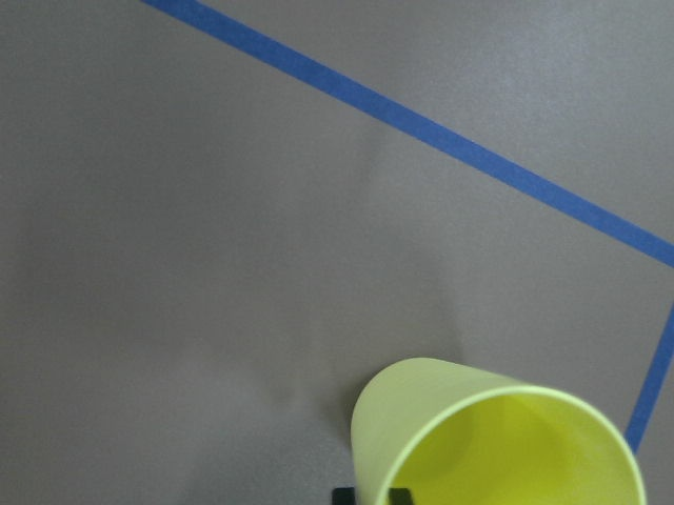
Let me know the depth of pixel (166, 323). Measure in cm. 18.6 cm from the camera.
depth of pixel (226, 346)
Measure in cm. Pixel (226, 346) sits about 19.0 cm away.
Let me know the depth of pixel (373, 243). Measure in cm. It's roughly 20.0 cm from the lens.
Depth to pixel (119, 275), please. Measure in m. Roughly 0.182 m.
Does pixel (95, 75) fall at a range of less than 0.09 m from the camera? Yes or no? no
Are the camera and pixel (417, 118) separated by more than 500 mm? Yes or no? no
